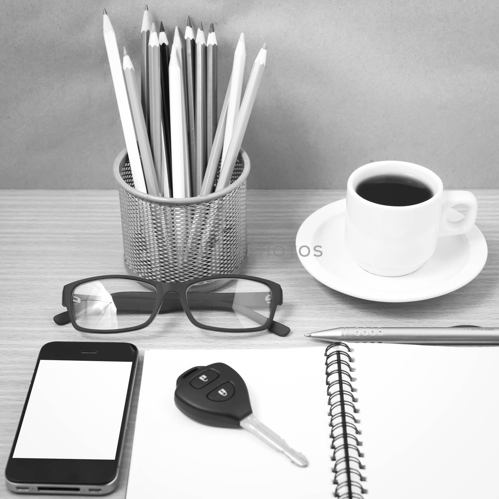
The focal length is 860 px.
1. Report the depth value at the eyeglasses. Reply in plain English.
From the lens, the eyeglasses is about 22.6 inches away.
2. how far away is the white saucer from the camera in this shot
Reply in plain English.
The depth of the white saucer is 22.5 inches.
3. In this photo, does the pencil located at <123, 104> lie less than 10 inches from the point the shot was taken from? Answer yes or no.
No.
